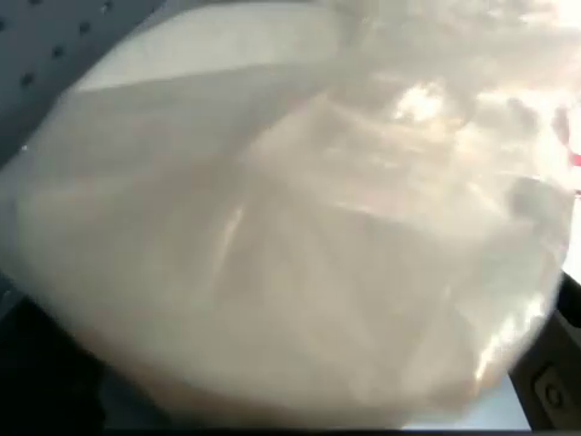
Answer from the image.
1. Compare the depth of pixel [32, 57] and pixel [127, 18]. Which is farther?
pixel [127, 18]
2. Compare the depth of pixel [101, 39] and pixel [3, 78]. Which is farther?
pixel [101, 39]
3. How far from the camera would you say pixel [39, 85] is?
20.9 centimetres
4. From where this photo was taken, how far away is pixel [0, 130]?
18.7 centimetres
